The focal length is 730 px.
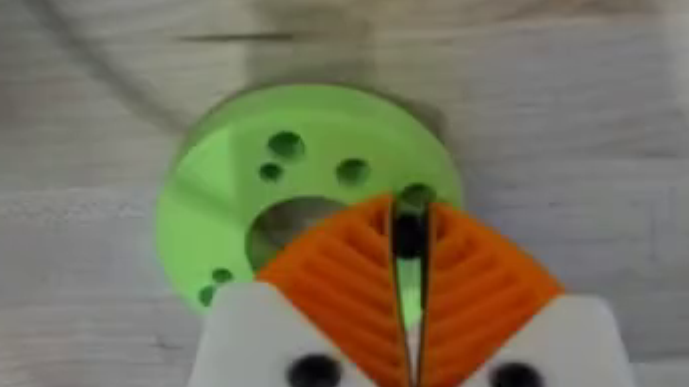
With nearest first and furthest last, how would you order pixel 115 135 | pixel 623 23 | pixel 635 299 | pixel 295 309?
pixel 295 309 < pixel 623 23 < pixel 115 135 < pixel 635 299

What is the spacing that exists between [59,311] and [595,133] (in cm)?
18.2

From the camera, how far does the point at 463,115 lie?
0.205m

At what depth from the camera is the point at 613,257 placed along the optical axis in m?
0.234

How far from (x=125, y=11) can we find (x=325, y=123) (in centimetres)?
5.8

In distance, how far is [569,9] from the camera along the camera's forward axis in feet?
0.611

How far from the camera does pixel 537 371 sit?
127 mm

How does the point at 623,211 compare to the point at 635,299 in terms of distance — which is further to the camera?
the point at 635,299

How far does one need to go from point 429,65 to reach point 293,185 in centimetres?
5.2

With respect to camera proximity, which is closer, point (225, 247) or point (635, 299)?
point (225, 247)

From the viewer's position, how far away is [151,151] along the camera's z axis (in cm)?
21.4

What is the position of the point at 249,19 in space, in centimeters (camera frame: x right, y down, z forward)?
(-2.4, -4.5, 19.0)

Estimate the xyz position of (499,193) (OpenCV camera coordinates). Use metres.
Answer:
(0.047, 0.000, 0.220)

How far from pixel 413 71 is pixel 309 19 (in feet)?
0.102

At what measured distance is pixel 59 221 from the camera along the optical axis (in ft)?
0.752

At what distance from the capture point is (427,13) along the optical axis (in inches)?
7.40

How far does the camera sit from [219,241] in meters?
0.218

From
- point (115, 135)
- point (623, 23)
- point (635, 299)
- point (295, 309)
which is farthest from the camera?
point (635, 299)

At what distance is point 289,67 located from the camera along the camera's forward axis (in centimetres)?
19.8

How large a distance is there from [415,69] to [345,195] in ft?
0.136

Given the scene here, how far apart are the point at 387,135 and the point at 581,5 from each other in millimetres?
61

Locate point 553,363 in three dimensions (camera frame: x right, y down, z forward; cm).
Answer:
(3.7, 3.0, 12.8)

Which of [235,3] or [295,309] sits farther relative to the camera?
[235,3]
